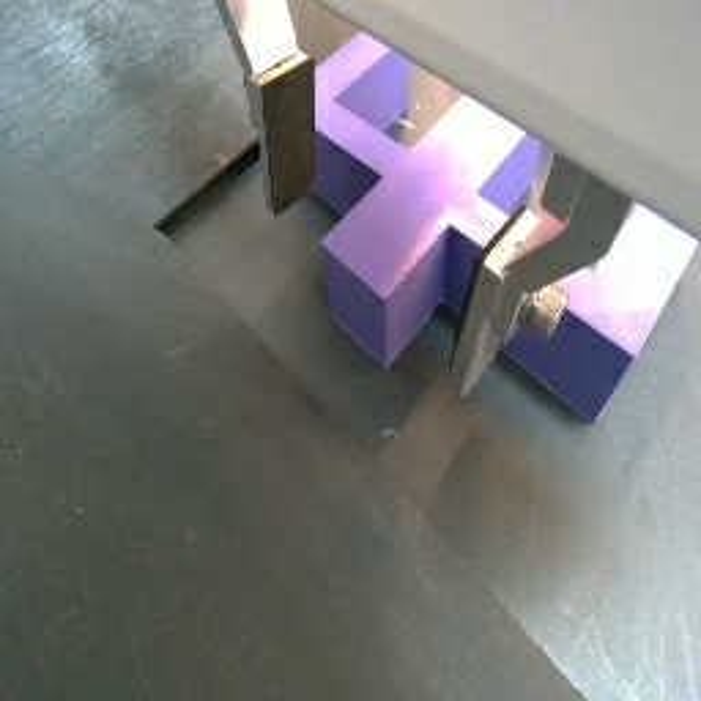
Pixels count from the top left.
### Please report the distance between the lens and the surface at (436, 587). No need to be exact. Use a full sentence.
Looking through the camera, the surface at (436, 587) is about 104 mm away.

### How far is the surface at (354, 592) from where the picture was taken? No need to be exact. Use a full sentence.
The distance from the camera to the surface at (354, 592) comes out to 88 mm.

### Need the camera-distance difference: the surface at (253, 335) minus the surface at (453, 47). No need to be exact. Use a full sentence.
The depth of the surface at (253, 335) minus the depth of the surface at (453, 47) comes out to 89 mm.

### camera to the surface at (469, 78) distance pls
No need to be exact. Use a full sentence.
The surface at (469, 78) has a depth from the camera of 70 mm.

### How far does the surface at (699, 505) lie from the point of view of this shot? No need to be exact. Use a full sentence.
The distance from the camera to the surface at (699, 505) is 128 mm.

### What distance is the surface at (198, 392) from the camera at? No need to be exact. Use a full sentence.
The surface at (198, 392) is at a depth of 112 mm.

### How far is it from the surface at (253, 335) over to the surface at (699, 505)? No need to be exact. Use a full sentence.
The actual distance between the surface at (253, 335) and the surface at (699, 505) is close to 149 mm.

